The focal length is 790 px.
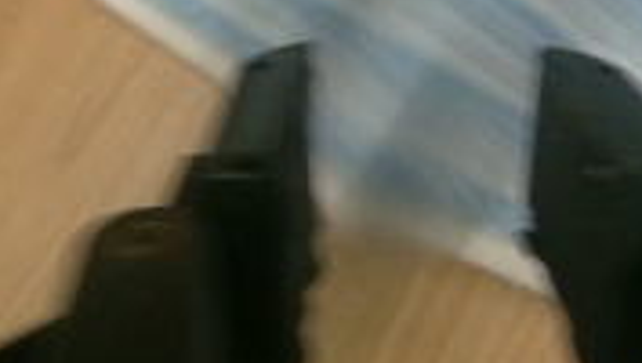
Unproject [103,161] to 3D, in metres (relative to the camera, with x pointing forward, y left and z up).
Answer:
(0.234, 0.063, 0.006)

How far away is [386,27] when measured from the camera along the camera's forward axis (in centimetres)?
21.3

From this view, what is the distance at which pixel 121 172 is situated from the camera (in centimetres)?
23.3

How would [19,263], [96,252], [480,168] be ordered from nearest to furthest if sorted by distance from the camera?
1. [96,252]
2. [480,168]
3. [19,263]

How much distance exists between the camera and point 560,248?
0.09 metres

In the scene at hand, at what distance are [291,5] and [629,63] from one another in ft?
0.30

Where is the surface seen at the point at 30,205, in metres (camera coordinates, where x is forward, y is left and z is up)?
(0.240, 0.086, -0.006)

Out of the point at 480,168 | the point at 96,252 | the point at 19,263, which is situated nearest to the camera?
the point at 96,252

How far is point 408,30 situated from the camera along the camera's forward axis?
0.21 metres

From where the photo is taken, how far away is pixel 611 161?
7.8cm

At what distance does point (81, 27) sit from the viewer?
234mm

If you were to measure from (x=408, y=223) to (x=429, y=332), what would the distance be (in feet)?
0.10

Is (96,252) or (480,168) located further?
(480,168)

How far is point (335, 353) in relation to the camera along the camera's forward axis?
220 mm

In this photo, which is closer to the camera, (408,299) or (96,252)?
(96,252)

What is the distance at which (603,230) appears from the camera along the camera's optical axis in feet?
0.26

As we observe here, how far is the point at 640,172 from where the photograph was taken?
75 millimetres

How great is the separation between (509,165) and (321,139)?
5.2 centimetres

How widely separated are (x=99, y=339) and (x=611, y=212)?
48mm

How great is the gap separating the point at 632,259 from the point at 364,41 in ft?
0.48

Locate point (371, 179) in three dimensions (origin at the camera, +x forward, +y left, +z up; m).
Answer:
(0.216, -0.014, 0.001)

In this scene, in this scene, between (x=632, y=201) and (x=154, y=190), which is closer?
(x=632, y=201)
